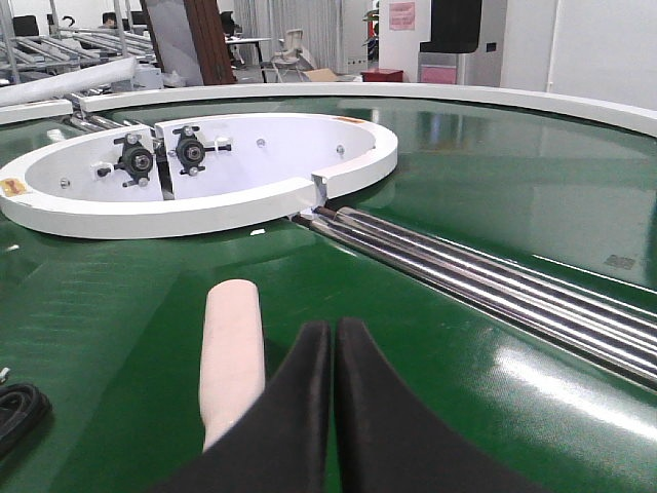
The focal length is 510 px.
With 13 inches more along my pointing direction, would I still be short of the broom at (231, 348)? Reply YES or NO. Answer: NO
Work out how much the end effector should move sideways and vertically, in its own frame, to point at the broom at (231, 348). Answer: 5.8 centimeters to the left, 10.9 centimeters down
